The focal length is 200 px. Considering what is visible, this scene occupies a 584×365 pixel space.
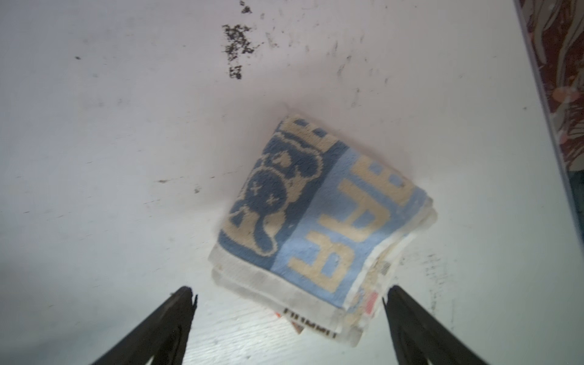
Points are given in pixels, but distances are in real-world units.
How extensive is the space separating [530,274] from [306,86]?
10.64 inches

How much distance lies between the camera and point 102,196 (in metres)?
0.168

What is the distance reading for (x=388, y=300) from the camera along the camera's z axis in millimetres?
94

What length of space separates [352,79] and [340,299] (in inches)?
6.93

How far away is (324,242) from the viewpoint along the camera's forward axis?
0.155 metres

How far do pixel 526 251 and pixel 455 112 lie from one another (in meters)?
0.142

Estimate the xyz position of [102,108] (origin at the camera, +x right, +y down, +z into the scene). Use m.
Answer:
(-0.157, -0.056, 0.171)

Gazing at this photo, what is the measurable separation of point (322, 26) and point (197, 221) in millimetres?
199

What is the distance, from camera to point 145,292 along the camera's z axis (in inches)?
6.59

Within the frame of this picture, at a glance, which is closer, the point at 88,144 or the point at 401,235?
the point at 401,235

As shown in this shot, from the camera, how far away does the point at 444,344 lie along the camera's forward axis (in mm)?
63

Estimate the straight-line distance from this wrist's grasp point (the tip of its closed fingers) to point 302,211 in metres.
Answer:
0.060

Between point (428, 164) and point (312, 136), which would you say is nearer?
point (312, 136)

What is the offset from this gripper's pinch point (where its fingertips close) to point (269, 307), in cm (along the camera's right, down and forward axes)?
(-1.5, 3.4, 5.0)

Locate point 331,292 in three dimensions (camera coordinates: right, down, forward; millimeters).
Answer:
(31, 78, 154)

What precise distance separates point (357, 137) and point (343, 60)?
0.068 m

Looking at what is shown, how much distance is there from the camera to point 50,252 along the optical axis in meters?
0.163

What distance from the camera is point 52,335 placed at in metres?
0.160

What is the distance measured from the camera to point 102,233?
16.7cm

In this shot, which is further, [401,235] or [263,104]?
[263,104]

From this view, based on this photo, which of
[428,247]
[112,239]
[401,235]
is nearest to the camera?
[401,235]

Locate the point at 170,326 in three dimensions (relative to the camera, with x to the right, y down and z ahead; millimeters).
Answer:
(-45, 51, 77)

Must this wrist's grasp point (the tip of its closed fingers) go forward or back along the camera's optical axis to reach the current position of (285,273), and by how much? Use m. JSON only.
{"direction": "forward", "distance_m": 0.055}

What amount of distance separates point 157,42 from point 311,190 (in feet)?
0.589

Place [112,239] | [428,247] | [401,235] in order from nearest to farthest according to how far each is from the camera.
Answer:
[401,235], [112,239], [428,247]

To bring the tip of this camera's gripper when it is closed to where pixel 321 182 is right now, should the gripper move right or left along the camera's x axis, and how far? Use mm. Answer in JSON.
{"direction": "right", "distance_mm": 22}

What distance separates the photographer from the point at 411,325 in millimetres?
76
